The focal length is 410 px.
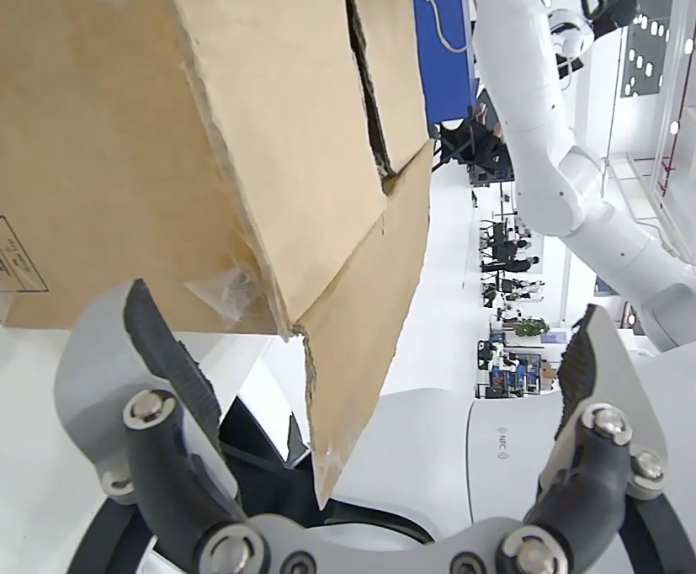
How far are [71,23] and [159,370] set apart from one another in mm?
96

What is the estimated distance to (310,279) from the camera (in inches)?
5.92

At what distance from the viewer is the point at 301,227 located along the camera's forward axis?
14.5 centimetres

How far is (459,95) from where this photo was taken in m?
1.048

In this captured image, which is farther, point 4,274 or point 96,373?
point 4,274

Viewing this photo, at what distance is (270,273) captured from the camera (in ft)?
0.420

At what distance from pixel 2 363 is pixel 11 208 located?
0.090m

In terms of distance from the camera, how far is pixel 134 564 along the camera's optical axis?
79mm

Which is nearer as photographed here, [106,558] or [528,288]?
[106,558]

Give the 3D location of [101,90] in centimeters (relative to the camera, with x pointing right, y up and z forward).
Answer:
(-6.9, 5.5, 11.7)

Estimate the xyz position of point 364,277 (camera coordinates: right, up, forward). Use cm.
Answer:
(0.9, 0.5, 20.1)

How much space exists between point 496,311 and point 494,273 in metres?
0.703

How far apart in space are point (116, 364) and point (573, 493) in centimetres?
9.1

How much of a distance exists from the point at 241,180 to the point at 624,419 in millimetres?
111

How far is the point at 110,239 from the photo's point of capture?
147 millimetres

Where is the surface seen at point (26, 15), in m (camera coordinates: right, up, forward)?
(-0.088, 0.074, 0.111)

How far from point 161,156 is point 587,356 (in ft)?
0.436

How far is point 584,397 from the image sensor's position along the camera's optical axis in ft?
0.294

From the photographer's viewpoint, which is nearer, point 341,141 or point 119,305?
point 119,305

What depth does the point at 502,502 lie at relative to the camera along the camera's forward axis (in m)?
0.407

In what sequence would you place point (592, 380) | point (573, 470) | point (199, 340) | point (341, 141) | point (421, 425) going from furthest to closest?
point (421, 425), point (199, 340), point (341, 141), point (592, 380), point (573, 470)

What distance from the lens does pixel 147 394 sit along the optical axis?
85 millimetres

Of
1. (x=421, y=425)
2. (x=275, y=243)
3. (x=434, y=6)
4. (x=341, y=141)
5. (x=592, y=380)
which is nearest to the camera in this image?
(x=592, y=380)
